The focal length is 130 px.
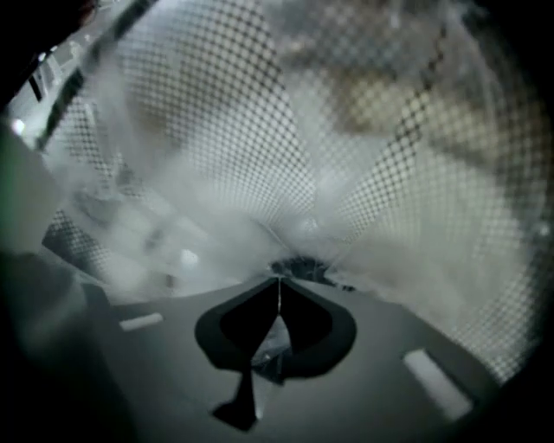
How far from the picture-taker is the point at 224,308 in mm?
61

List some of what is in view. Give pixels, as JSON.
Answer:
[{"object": "clear bag", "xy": [346, 200]}, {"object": "mesh wall", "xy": [215, 130]}]
